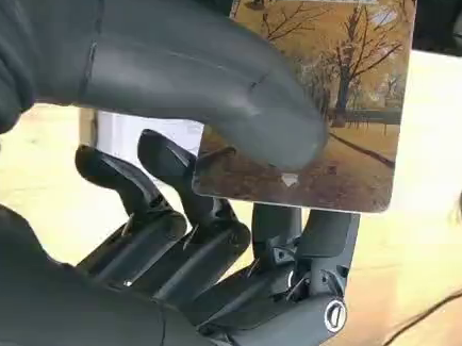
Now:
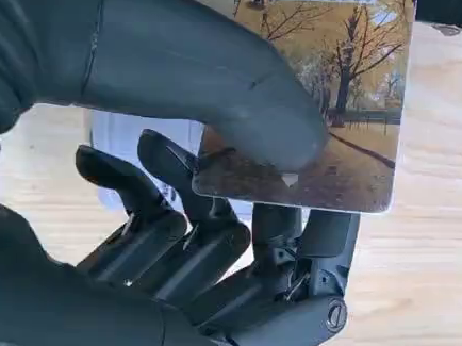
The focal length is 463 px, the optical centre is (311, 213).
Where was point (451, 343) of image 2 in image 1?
[354, 275]
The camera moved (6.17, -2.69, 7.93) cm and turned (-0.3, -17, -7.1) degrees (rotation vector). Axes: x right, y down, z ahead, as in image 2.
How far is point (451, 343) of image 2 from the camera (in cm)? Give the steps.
In image 1: (354, 275)
Lens distortion: small
Without the rotation = (354, 275) rotated by (0.3, 17, 7.1) degrees = (492, 291)
Shift in y = 291 - 343 = -52 px
Pixels from centre = 291 - 213 = 78 px
Depth = (focal length * move down - pixels from centre * move ahead) / shift = (463 * (-2.69) - 78 * 7.93) / (-52) = (-1245.47 - 618.54) / (-52) = -1864.01 / (-52) = 35.8 cm
